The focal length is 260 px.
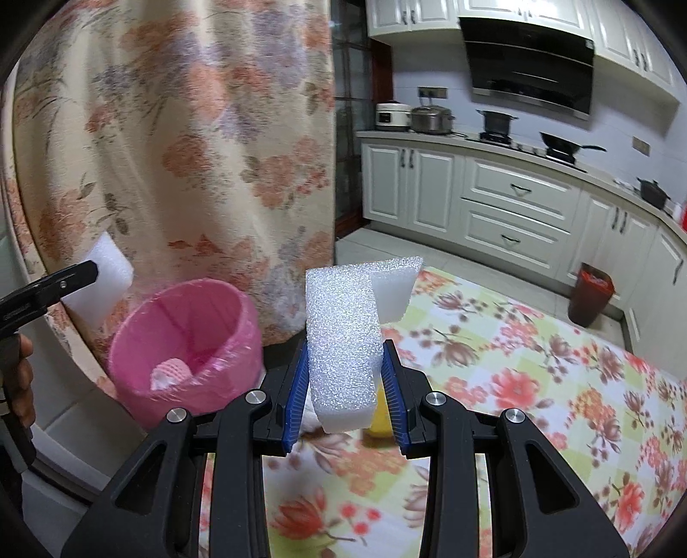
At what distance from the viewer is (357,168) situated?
80.99 inches

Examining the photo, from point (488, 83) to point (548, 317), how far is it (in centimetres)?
181.4

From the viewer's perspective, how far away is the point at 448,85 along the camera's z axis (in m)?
1.51

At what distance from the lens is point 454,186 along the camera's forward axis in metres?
1.46

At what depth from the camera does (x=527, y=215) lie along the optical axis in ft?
4.03

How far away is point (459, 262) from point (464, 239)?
6.30 inches

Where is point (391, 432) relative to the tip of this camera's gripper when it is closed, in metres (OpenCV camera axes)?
(0.046, 0.114, 0.108)

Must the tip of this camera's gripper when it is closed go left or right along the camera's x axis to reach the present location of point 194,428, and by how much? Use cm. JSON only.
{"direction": "left", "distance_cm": 4.8}

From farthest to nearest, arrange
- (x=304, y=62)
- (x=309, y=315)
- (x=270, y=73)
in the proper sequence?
(x=304, y=62) > (x=270, y=73) > (x=309, y=315)

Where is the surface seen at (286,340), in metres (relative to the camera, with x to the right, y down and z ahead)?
(-0.138, 0.133, 0.601)

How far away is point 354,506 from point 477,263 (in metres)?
1.73

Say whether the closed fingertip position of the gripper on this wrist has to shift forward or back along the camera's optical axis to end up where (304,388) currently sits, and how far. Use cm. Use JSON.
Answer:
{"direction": "back", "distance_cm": 3.0}

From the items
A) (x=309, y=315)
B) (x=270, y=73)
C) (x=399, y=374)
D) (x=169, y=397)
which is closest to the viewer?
(x=399, y=374)

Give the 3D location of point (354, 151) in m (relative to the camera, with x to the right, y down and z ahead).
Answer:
(0.080, -1.079, 1.976)

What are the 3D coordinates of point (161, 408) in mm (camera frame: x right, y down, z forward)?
(-209, 142, 223)

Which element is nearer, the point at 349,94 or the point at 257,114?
the point at 257,114

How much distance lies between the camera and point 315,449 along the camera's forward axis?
24.9 centimetres

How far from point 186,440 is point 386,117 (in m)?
2.00

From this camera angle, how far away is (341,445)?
0.827 ft

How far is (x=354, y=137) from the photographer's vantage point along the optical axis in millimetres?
1912

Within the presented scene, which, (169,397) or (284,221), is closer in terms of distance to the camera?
(169,397)

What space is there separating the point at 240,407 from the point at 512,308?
0.47 meters

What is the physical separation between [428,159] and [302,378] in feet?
5.56

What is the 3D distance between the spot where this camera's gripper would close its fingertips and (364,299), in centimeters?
3.0

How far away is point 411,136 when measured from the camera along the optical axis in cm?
146.4

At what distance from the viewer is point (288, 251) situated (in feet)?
1.89
